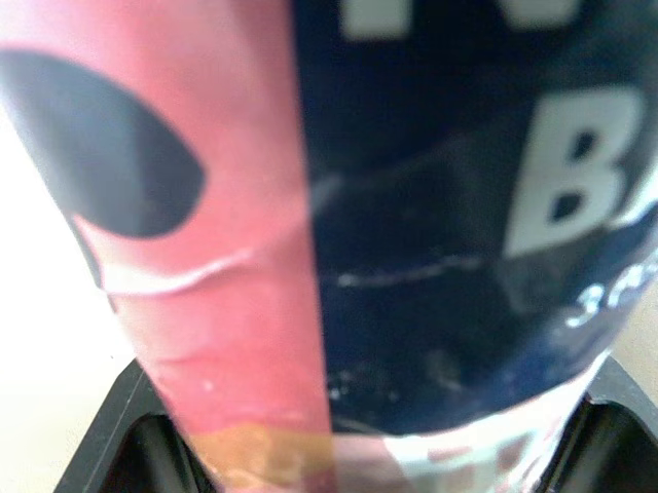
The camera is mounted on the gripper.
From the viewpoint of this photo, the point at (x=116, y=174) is 5 centimeters away.
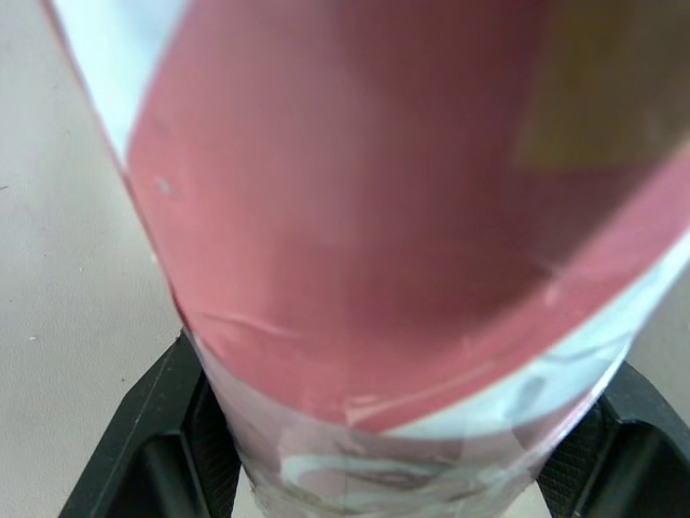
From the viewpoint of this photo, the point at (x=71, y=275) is 11 centimeters away.
